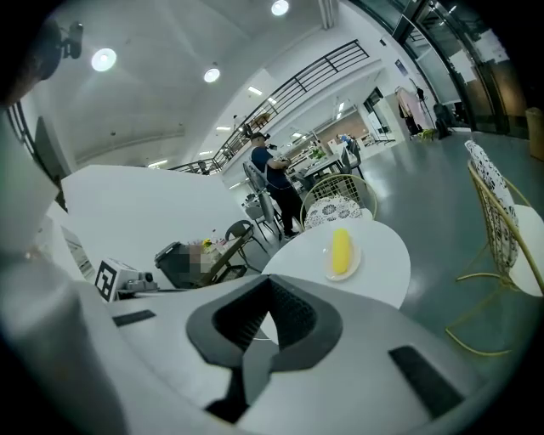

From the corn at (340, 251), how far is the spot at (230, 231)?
2.25 meters
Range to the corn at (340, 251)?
0.32 meters
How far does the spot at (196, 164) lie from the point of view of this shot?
5.00 meters
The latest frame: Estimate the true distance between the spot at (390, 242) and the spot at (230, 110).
5.69 meters
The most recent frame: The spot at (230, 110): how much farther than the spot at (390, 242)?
3.62 meters
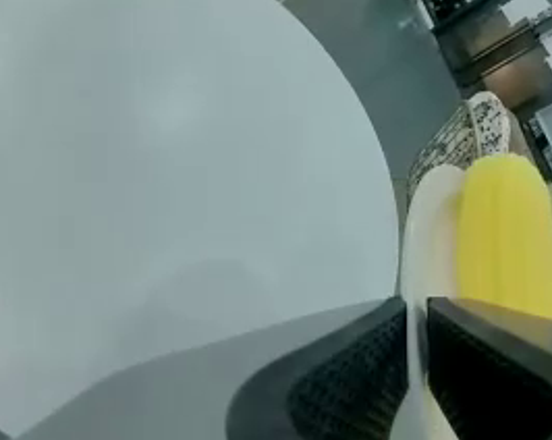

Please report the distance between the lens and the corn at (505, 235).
0.11 meters
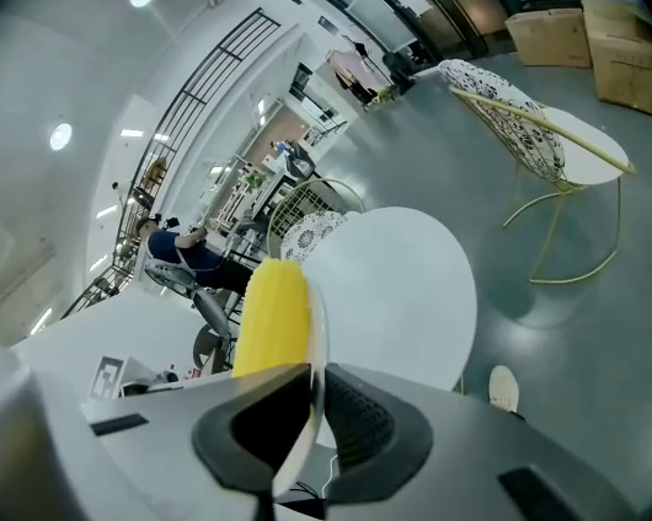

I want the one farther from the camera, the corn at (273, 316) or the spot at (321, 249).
the spot at (321, 249)
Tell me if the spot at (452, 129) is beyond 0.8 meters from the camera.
yep
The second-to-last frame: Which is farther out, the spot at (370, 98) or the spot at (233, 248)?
the spot at (370, 98)
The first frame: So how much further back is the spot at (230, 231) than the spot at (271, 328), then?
2.09 meters
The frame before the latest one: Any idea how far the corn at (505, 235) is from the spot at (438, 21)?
4.17 meters
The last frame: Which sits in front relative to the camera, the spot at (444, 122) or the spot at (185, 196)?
the spot at (444, 122)
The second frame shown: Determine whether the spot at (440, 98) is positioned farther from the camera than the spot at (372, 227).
yep
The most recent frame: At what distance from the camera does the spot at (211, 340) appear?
1.76 meters
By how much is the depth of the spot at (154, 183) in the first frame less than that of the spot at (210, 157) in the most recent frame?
1.68 meters
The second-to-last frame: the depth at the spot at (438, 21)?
2.99 meters
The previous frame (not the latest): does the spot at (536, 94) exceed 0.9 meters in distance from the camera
yep
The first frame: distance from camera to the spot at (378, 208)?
1.47 meters
